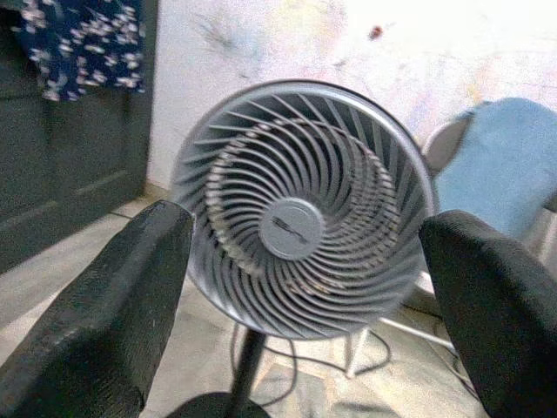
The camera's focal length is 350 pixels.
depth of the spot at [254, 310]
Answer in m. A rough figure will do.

0.39 m

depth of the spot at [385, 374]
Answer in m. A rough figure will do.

1.02 m

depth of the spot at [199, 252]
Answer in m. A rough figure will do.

0.38 m

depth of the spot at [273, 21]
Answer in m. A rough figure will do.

1.14 m

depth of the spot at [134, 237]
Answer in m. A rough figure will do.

0.07 m

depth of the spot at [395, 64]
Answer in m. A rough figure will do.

1.08 m

